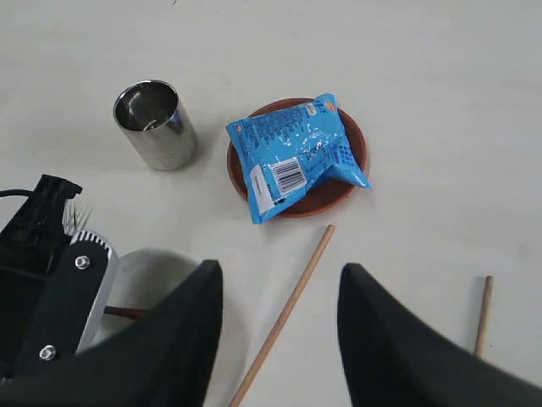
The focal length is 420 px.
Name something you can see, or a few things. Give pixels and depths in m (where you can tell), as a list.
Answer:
- steel cup (157, 123)
- brown-red plate (357, 155): 0.438 m
- chopstick (284, 315): 0.388 m

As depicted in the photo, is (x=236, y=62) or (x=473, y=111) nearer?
(x=473, y=111)

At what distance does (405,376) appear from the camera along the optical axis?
66 millimetres

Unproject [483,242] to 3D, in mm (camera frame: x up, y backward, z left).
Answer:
(-53, -400, -202)

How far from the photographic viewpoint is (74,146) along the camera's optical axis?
1.666 feet

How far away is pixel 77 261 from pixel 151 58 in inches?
15.58

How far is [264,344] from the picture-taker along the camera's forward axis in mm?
379

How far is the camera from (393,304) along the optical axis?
0.302ft

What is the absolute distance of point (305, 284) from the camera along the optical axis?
0.400m

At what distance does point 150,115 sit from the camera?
45.9 cm

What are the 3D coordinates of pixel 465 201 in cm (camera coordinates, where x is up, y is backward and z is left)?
(-1.4, -42.1, -19.5)

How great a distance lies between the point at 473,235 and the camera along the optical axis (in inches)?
15.92

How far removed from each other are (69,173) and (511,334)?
482 mm

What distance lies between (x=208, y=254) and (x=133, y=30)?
1.167ft

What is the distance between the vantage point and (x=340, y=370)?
14.30 inches

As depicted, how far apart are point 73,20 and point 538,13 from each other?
2.058ft

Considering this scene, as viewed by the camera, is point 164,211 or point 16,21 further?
point 16,21

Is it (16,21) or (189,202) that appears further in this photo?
(16,21)
